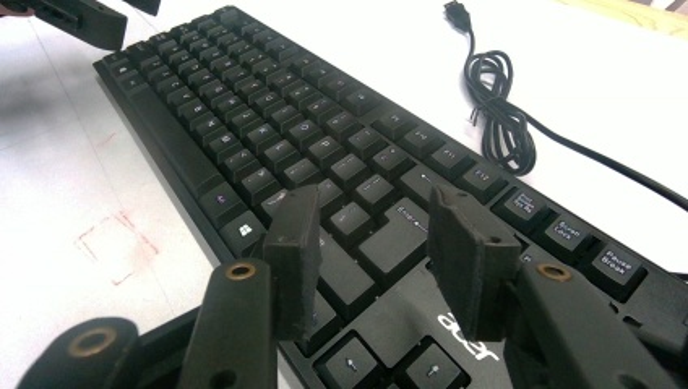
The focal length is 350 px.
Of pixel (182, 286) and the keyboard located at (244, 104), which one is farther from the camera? the keyboard located at (244, 104)
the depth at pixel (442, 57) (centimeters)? about 27.1 centimeters
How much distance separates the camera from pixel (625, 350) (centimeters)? about 5.1 centimeters
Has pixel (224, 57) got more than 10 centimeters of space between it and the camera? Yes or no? yes
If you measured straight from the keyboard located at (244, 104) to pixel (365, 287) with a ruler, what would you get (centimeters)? about 13.8 centimeters
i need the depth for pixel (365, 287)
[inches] about 5.3 inches
